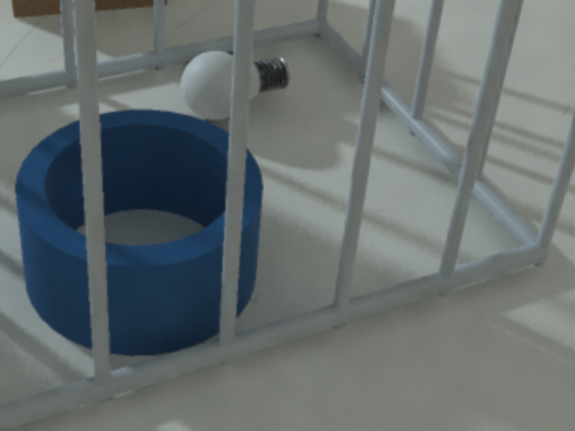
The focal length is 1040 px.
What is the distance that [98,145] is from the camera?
1.022ft

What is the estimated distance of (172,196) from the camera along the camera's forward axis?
1.526 feet

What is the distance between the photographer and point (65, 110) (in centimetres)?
52.5

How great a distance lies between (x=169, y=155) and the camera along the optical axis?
450 mm

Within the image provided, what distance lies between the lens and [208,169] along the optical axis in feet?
1.454

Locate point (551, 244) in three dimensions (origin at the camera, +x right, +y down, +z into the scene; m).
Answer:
(0.118, 0.013, 0.475)

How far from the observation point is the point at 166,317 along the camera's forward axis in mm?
396

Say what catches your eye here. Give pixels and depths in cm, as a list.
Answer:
- bulb (216,82): 50.4 cm

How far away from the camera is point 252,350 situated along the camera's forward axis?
40.6 centimetres

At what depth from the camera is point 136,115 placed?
0.445 metres
